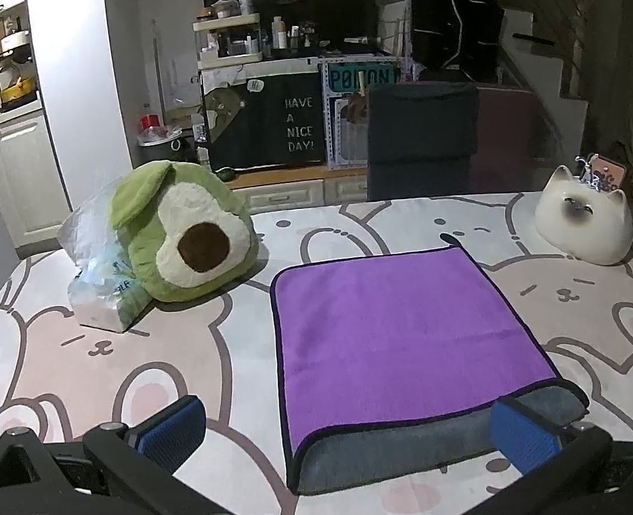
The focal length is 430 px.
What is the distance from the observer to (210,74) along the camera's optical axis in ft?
6.40

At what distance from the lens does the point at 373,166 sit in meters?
1.33

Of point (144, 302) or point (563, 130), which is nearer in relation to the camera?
point (144, 302)

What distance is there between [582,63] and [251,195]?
6.966 feet

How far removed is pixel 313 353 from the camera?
0.44m

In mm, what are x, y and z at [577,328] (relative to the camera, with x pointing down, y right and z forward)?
(80, 311, 444)

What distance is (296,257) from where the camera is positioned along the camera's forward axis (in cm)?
61.1

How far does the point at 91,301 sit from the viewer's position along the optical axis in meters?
0.48

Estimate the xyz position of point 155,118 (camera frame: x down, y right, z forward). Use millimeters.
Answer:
(-765, -878, 2159)

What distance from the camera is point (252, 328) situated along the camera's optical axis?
49.0cm

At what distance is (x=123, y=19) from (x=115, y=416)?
213.2 cm

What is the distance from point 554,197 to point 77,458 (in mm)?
673

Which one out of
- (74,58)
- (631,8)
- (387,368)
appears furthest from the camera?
(631,8)

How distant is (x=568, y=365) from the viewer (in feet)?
1.31

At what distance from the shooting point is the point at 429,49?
6.017ft

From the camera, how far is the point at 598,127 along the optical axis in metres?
2.45

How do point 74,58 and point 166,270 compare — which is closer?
point 166,270

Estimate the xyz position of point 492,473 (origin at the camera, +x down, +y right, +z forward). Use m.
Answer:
(0.180, 0.147, 0.308)

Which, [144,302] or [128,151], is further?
[128,151]

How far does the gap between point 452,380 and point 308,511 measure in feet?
0.62

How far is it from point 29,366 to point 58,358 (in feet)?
0.15

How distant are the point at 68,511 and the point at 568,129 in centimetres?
270.6

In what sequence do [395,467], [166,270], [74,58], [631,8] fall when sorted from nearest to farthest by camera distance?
[395,467], [166,270], [74,58], [631,8]
